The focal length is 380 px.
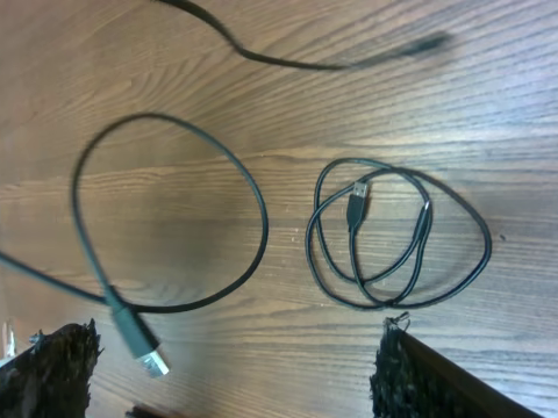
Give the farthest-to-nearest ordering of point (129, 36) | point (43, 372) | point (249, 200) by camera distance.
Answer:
point (129, 36)
point (249, 200)
point (43, 372)

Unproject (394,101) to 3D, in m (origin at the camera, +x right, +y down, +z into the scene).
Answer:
(0.099, -0.093, 0.336)

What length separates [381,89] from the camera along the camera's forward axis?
0.340 metres

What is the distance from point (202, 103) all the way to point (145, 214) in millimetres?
175

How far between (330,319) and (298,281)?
0.163ft

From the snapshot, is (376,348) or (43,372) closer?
(43,372)

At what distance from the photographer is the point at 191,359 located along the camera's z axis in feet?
1.624

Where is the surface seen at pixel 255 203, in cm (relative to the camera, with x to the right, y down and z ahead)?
(-2.7, -0.6, 41.7)

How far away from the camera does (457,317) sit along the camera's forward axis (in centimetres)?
33.2

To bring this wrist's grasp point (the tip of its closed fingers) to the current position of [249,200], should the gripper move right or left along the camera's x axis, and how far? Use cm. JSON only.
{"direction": "left", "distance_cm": 2.4}

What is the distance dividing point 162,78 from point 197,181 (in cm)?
14.1

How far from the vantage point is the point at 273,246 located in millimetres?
412

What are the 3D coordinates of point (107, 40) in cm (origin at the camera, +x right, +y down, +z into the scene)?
(-24.2, -23.9, 50.7)

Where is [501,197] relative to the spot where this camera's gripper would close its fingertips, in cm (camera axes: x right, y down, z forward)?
(18.0, -4.3, 21.3)

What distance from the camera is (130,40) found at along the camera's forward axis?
1.591ft

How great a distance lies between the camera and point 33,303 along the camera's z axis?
700 millimetres

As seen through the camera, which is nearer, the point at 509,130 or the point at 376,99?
the point at 509,130

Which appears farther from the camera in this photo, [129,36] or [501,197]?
[129,36]

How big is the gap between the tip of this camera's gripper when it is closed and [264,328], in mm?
350

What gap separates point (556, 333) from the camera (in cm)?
30.2

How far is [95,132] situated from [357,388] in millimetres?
484

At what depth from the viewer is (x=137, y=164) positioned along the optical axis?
0.503 metres

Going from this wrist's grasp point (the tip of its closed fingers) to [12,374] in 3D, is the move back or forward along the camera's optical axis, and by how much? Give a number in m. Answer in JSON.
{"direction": "back", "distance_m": 0.034}

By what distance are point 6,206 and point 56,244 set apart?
0.631 ft

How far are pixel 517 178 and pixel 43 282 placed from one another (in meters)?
0.741

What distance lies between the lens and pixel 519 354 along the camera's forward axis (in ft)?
1.033

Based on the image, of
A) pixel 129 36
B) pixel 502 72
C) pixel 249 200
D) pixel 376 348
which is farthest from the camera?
pixel 129 36
